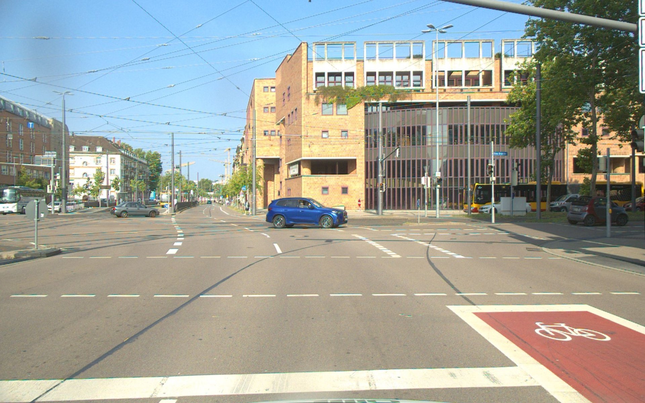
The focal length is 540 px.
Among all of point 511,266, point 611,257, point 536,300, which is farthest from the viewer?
point 611,257

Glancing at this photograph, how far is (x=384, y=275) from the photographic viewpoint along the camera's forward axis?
1122 cm

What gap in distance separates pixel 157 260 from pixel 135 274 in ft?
8.86

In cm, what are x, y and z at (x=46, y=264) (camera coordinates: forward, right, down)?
(1257, -651, 147)

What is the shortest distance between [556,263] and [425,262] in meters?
3.36

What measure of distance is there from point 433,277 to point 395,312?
370cm

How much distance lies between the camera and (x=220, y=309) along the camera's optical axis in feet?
24.8

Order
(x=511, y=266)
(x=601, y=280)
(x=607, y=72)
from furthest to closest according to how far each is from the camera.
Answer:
(x=607, y=72) > (x=511, y=266) > (x=601, y=280)

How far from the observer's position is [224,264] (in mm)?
12822

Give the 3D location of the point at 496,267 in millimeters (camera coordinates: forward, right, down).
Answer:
(12900, 4020, 1565)

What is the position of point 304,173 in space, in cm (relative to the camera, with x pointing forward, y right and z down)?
(6869, -288, -299)

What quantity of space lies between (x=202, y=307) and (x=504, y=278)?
628 cm

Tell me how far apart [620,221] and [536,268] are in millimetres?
19859

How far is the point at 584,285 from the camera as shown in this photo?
394 inches

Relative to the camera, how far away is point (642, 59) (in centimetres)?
1250

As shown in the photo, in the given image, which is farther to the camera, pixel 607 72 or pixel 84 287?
pixel 607 72

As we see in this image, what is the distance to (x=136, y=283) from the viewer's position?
31.9 feet

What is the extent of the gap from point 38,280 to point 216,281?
3248mm

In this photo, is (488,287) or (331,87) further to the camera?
(331,87)

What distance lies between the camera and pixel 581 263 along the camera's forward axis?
14.0 m

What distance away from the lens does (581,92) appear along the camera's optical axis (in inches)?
1336

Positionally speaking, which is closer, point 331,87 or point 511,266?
point 511,266

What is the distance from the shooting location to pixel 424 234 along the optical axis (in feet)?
78.2
